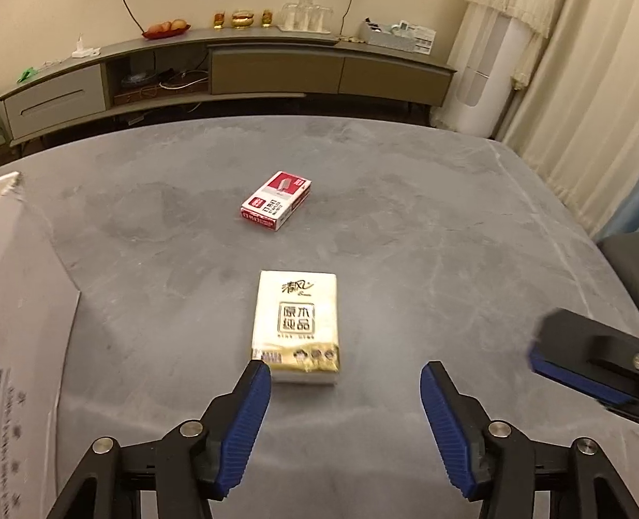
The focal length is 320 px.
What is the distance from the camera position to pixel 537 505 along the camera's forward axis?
0.422 feet

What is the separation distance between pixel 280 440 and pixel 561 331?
0.152 meters

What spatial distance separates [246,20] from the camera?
113.6 centimetres

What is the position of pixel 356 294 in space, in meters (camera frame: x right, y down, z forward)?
(0.027, 0.026, 0.235)

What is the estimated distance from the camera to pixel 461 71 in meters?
1.278

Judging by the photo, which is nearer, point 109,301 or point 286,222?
point 109,301

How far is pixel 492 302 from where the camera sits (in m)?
0.246

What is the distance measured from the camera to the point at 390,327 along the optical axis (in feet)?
0.717

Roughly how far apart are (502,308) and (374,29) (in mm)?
1552

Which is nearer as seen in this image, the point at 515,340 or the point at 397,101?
the point at 515,340

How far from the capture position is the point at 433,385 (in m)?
0.092

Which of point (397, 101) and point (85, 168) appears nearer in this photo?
point (85, 168)

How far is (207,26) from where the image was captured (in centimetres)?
113.7

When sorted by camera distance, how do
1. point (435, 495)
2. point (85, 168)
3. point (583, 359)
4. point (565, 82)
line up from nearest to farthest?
point (583, 359) → point (435, 495) → point (85, 168) → point (565, 82)

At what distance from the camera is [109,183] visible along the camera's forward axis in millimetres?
292

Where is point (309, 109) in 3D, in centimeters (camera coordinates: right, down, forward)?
(-5.9, -70.4, 138.1)

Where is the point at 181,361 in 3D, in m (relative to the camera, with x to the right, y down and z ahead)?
(-0.089, 0.063, 0.182)

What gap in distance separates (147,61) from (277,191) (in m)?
1.508

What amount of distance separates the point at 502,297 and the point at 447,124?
1526mm

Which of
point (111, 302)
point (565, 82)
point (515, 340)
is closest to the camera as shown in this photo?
point (111, 302)

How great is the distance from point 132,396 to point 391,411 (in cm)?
16.4

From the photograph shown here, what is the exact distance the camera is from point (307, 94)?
1.250m

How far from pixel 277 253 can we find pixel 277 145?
7.03 inches
